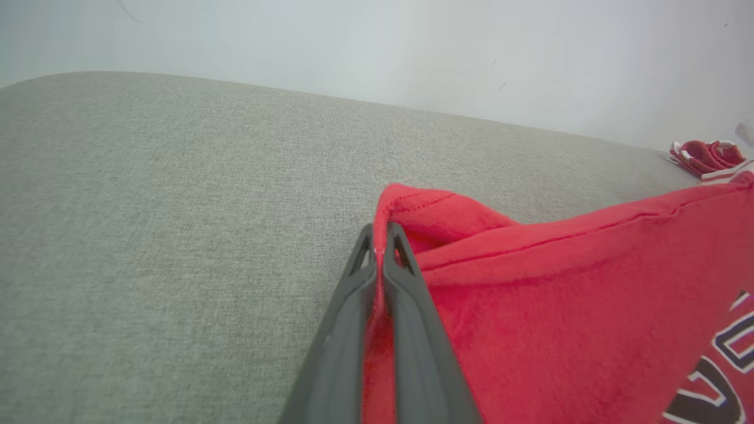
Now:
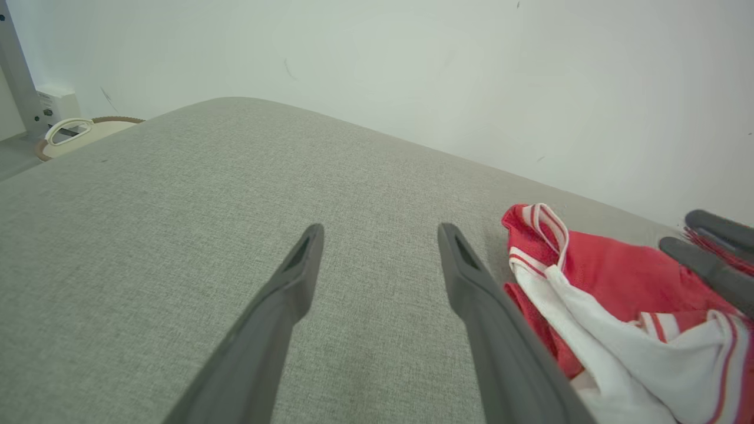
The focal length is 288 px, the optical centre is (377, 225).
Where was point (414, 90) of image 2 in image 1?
[324, 14]
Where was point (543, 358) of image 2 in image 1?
on the gripper
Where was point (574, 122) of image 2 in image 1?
[534, 35]
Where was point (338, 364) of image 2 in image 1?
out of view
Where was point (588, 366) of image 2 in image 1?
out of view
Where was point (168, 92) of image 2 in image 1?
out of view
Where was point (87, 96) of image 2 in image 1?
out of view
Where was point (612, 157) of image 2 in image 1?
[575, 74]
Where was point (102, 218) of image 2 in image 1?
out of view
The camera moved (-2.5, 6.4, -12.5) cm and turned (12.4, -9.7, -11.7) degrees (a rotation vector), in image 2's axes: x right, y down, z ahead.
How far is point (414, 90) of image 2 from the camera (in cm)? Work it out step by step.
Same point in image 1: (324, 14)
Lens distortion: small
Without the rotation = (324, 14) rotated by (-12.4, 9.7, 11.7) degrees = (409, 98)
Parallax in y = 98 - 90 = 8 px, too small to triangulate
Estimated depth ≈ 55.9 cm
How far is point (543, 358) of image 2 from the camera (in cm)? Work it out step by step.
Same point in image 1: it moves with the camera, so can't triangulate
Estimated depth ≈ 5.8 cm
